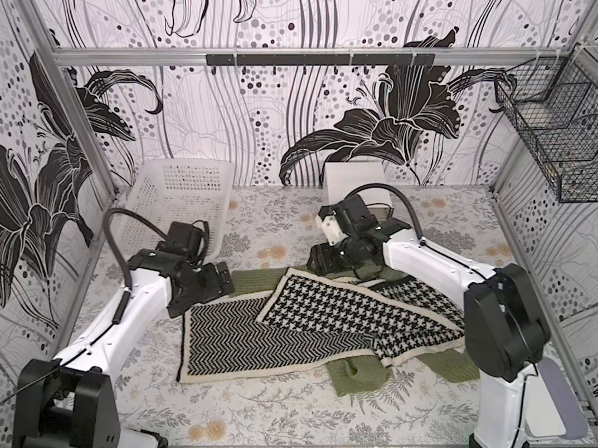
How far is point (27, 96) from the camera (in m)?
0.87
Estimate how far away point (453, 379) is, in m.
0.85
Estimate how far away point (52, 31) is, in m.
0.90
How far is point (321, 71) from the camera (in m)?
1.00
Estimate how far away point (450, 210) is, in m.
1.18
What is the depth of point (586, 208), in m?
0.92
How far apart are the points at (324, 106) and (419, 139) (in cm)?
29.8
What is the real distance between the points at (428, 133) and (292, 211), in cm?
43.7
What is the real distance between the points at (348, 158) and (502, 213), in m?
0.49
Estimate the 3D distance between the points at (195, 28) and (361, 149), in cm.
54.5
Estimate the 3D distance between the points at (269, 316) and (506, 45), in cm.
82.9
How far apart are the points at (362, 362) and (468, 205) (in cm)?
61.0
